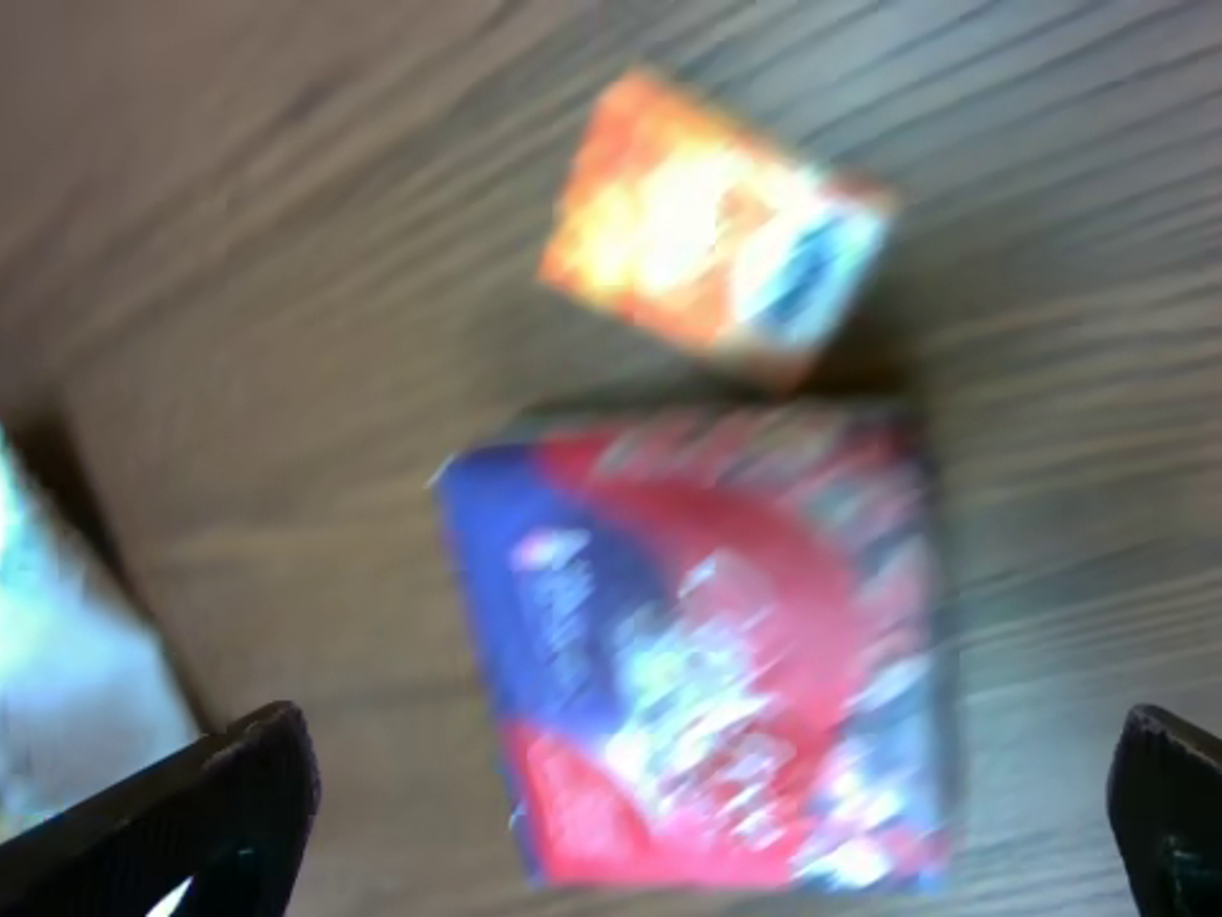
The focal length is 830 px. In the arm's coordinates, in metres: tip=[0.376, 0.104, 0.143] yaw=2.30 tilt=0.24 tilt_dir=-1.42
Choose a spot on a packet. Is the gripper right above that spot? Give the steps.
Packet: pixel (691, 543)
Where the gripper would land: (794, 490)
Gap right in the picture ≈ -0.023 m
Gap up in the picture ≈ -0.014 m
Picture right, in the arm's axes = (cos(yaw), sin(yaw)) = (cos(2.30), sin(2.30)) = (-0.666, 0.746)
Picture up, in the arm's axes = (-sin(yaw), cos(yaw)) = (-0.746, -0.666)
Move = gap right × picture right + gap up × picture up = -0.023 × (-0.666, 0.746) + (-0.014) × (-0.746, -0.666) = (0.026, -0.008) m
New position = tip + move = (0.376, 0.104) + (0.026, -0.008) = (0.402, 0.096) m
Length of the move = √(0.026² + (-0.008)²) = 0.027 m
Lined up (within 0.02 m)? 0.027 ≥ 0.02, so no
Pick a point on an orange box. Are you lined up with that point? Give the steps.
Orange box: pixel (719, 240)
Where the gripper would land: (794, 490)
Gap right in the picture ≈ -0.026 m
Gap up in the picture ≈ 0.051 m
Picture right, in the arm's axes = (cos(yaw), sin(yaw)) = (cos(2.30), sin(2.30)) = (-0.666, 0.746)
Picture up, in the arm's axes = (-sin(yaw), cos(yaw)) = (-0.746, -0.666)
Move = gap right × picture right + gap up × picture up = -0.026 × (-0.666, 0.746) + 0.051 × (-0.746, -0.666) = (-0.021, -0.053) m
New position = tip + move = (0.376, 0.104) + (-0.021, -0.053) = (0.355, 0.051) m
Length of the move = √((-0.021)² + (-0.053)²) = 0.057 m
Lined up (within 0.02 m)? 0.057 ≥ 0.02, so no
